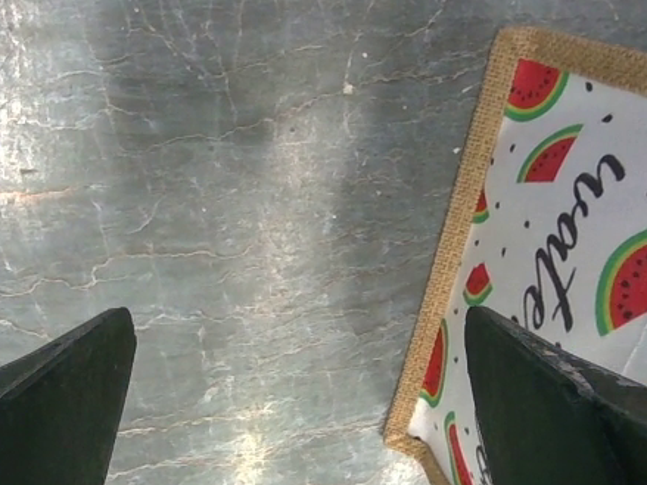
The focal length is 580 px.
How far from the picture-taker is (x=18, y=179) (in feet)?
0.705

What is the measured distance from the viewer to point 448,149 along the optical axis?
263 millimetres

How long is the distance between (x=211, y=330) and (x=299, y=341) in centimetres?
4.4

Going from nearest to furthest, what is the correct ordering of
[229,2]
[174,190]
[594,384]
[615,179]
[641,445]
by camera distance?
[641,445] → [594,384] → [615,179] → [229,2] → [174,190]

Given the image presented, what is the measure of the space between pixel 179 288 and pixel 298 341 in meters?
0.065

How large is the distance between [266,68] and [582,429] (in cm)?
18.0

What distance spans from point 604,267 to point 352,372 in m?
0.148

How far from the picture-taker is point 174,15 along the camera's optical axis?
8.23 inches

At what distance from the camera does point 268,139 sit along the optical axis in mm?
237

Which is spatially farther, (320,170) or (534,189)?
(320,170)

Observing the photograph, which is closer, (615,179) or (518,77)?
(615,179)

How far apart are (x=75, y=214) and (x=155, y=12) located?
0.084 metres

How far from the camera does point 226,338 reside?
0.268 metres

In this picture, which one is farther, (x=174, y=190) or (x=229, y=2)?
(x=174, y=190)

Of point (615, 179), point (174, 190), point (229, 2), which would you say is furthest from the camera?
point (174, 190)

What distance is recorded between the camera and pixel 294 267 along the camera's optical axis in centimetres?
26.4

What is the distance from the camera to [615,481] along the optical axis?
0.254 feet

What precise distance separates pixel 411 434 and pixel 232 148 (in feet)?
0.600

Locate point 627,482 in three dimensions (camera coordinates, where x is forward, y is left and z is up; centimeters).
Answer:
(7.5, -3.9, -3.1)

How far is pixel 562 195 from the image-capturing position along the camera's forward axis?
0.211 m

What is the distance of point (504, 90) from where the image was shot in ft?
0.825

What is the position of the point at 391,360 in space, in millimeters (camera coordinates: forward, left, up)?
(301, -35, -61)

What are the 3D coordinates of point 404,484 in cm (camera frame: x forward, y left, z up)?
(34.1, -4.8, -14.4)
